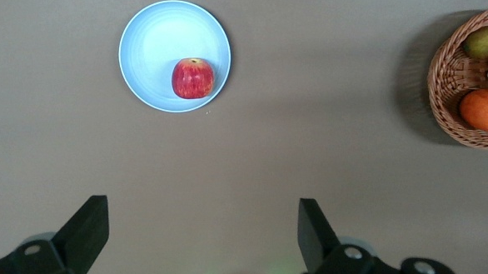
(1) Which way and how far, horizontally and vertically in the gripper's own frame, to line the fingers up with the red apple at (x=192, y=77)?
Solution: Shift 4.2 cm to the left and 5.9 cm up.
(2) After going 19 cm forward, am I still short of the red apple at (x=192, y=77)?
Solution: yes
